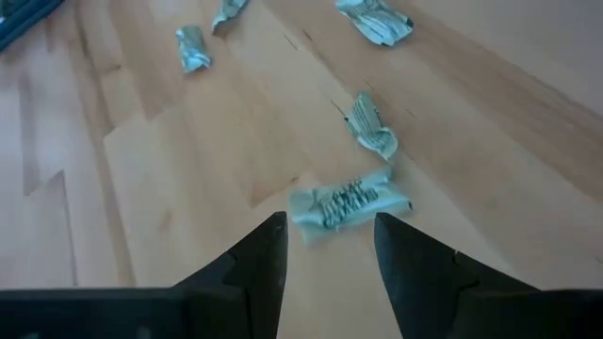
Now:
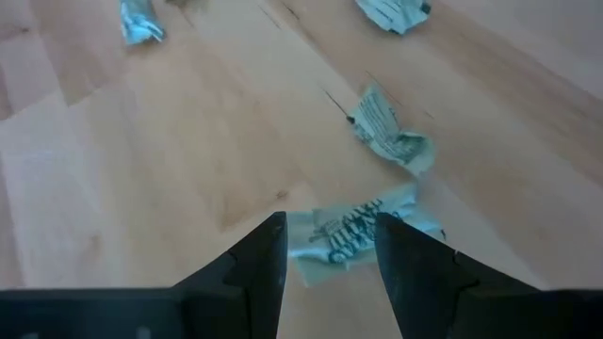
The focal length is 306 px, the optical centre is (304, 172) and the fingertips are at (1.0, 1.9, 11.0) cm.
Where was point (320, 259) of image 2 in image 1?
[317, 224]
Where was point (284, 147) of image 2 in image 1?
[296, 143]
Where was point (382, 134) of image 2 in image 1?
[366, 130]
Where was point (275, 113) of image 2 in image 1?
[291, 118]
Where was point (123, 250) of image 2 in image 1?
[186, 221]
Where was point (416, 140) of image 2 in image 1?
[388, 134]
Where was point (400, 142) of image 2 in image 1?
[378, 136]
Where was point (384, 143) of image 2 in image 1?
[367, 137]
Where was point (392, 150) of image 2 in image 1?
[372, 142]
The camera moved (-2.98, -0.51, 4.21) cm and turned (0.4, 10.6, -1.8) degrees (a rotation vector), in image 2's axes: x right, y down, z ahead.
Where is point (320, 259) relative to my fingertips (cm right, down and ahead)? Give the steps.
Match in image 1: (317, 224)
Lens distortion: small
Without the rotation = (317, 224) rotated by (-0.4, -10.6, 1.8) degrees = (258, 226)
Parallax in x = 258 - 320 = -62 px
Pixels from centre = 258 - 304 = -46 px
Depth = (focal length × move right - pixels from centre × move ahead) / parallax = (306 × (-2.98) - (-46) × 4.21) / (-62) = (-911.88 - (-193.66)) / (-62) = -718.22 / (-62) = 11.6 cm
Right of the camera = (x - centre x) × depth / focal length = (320 - 304) × 11.6 / 306 = 0.6 cm
Down from the camera = (y - centre y) × depth / focal length = (259 - 172) × 11.6 / 306 = 3.3 cm
Offset = (right, down, depth) - fingertips = (0.6, 3.3, 11.6) - (1.0, 1.9, 11.0) = (-0.4, 1.4, 0.6) cm
If I closed now, would that point be between the fingertips? maybe
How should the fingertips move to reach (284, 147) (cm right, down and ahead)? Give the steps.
Match in image 1: (296, 143)
Lens distortion: small
Without the rotation = (296, 143) rotated by (-0.4, -10.6, 1.8) degrees = (239, 143)
Parallax in x = 239 - 284 = -45 px
Pixels from centre = 239 - 304 = -65 px
Depth = (focal length × move right - pixels from centre × move ahead) / parallax = (306 × (-2.98) - (-65) × 4.21) / (-45) = (-911.88 - (-273.65)) / (-45) = -638.23 / (-45) = 14.2 cm
Right of the camera = (x - centre x) × depth / focal length = (284 - 304) × 14.2 / 306 = -0.9 cm
Down from the camera = (y - centre y) × depth / focal length = (147 - 172) × 14.2 / 306 = -1.2 cm
Offset = (right, down, depth) - fingertips = (-0.9, -1.2, 14.2) - (1.0, 1.9, 11.0) = (-1.9, -3.1, 3.2) cm
If I closed now, would that point be between the fingertips? no
